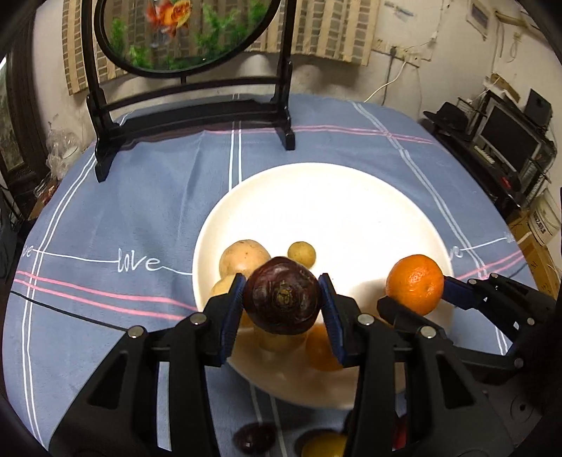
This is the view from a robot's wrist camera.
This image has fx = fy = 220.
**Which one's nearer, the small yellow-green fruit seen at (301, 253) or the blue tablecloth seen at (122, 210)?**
small yellow-green fruit

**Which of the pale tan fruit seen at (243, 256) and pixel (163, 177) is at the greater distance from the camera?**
pixel (163, 177)

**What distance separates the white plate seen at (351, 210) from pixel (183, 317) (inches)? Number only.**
8.3

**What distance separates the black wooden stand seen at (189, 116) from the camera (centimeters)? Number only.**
31.9

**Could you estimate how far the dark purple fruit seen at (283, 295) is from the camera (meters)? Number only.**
0.101

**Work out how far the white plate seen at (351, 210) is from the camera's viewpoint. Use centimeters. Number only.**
24.8

